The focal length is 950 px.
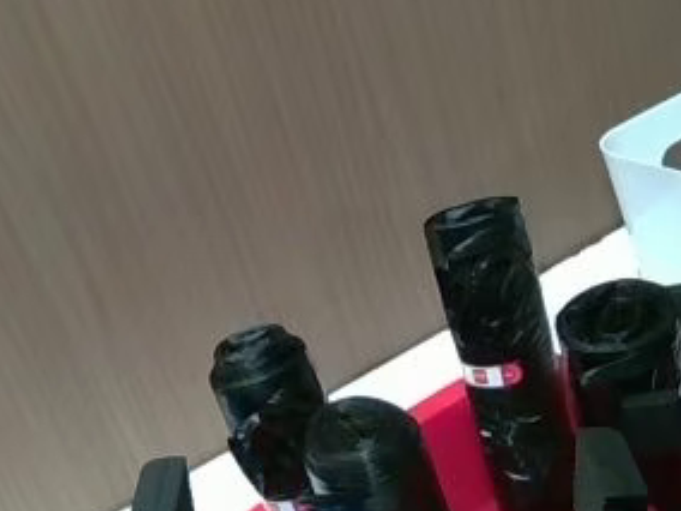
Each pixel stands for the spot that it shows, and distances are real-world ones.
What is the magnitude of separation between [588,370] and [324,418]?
88 millimetres

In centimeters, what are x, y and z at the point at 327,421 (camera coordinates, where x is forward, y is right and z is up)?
(31.7, -0.4, -5.4)

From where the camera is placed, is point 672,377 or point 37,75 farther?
point 37,75

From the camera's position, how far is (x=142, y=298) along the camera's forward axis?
1.879ft

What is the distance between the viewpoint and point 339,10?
57.9 cm

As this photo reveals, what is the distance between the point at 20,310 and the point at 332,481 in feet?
0.993

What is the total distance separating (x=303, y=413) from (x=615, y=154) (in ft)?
0.927

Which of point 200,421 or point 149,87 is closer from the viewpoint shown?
point 149,87

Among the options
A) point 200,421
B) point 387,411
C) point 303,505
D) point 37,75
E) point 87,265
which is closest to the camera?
point 387,411

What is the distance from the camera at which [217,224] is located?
581mm

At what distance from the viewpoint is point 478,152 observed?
2.146 feet

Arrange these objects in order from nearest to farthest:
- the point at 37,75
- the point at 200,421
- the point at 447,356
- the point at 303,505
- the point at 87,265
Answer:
the point at 303,505 < the point at 37,75 < the point at 87,265 < the point at 200,421 < the point at 447,356

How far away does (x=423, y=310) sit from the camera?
669 mm

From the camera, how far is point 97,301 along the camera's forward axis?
56.0 centimetres

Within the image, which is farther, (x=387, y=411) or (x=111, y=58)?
(x=111, y=58)

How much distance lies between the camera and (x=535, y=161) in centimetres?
67.8

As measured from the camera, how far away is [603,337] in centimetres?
31.9

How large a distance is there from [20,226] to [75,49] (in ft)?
0.341

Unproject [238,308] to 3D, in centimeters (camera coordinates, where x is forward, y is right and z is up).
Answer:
(60.3, -6.4, -3.2)

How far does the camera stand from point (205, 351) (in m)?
0.600

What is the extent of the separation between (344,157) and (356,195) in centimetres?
2.8

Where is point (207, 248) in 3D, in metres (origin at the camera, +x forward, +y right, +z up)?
(0.582, -0.081, 0.005)

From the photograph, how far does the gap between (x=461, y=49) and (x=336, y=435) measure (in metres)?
0.381
